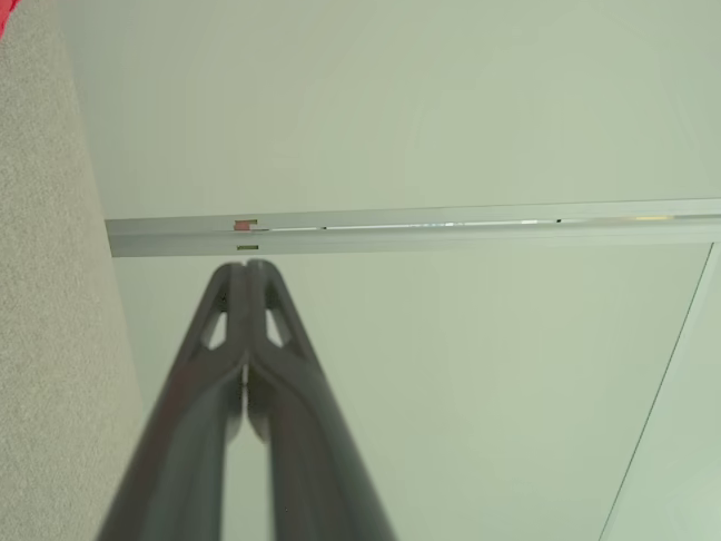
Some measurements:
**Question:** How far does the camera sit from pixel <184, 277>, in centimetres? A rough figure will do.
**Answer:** The estimated depth of pixel <184, 277> from the camera is 87 centimetres.

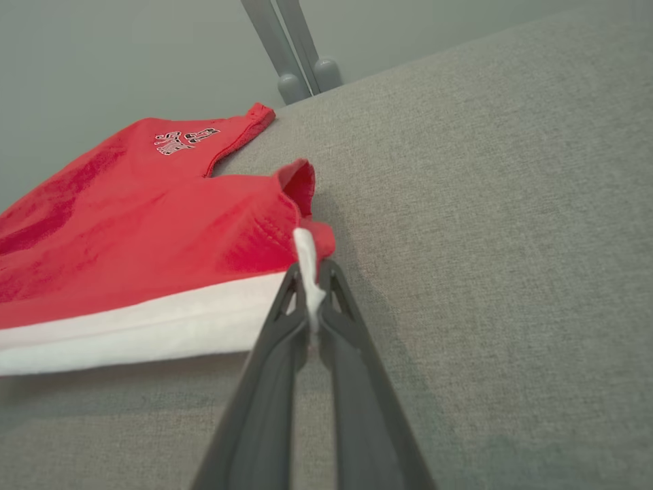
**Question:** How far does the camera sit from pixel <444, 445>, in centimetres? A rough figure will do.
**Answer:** The estimated depth of pixel <444, 445> from the camera is 14 centimetres.

